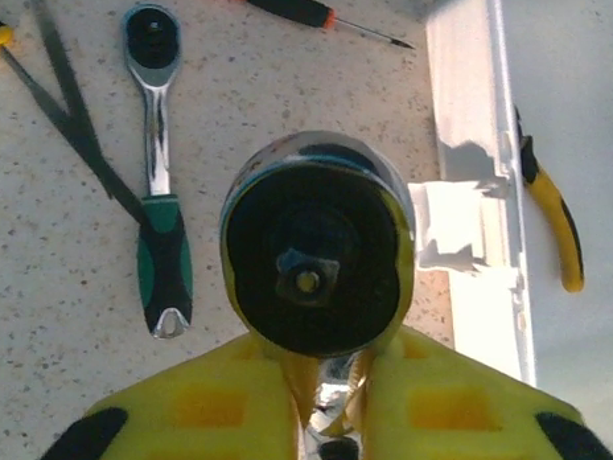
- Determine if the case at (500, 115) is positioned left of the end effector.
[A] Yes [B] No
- B
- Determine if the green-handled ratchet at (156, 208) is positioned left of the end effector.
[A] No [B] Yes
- B
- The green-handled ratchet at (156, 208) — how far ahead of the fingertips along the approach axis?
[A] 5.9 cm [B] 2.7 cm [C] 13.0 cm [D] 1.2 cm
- C
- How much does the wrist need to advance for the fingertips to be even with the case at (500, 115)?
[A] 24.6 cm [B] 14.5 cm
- B
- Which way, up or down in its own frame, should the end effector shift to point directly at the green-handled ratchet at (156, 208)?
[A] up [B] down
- B
